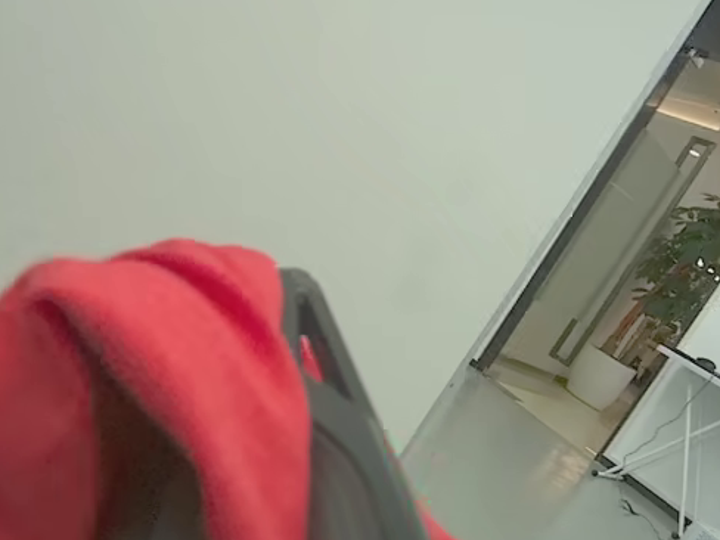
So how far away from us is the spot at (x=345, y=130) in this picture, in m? 0.832
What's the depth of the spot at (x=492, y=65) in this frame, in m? 0.938
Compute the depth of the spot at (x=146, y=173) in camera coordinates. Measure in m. 0.688
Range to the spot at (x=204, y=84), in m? 0.680
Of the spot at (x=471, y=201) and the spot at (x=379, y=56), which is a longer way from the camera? spot at (x=471, y=201)
